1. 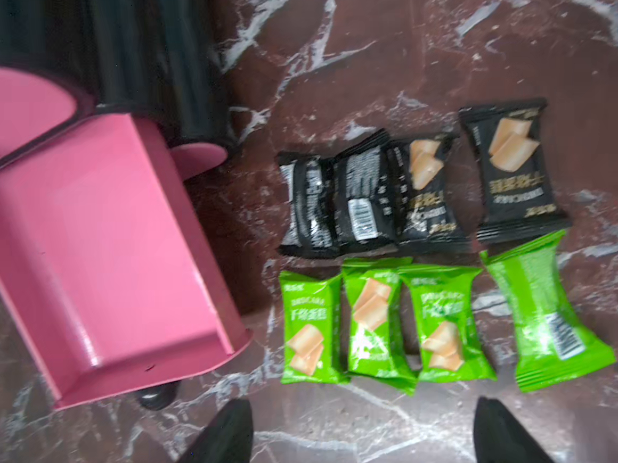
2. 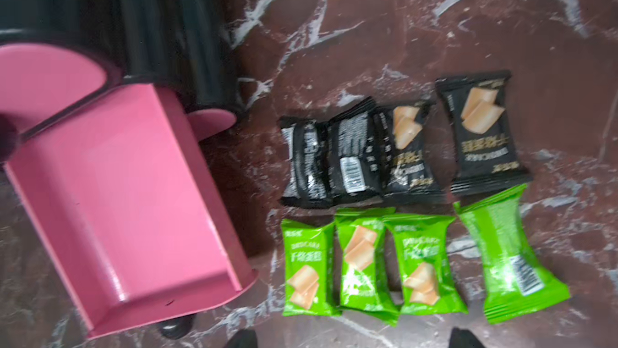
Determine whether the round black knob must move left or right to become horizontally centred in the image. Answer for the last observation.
right

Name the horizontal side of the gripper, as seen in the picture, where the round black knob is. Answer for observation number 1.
left

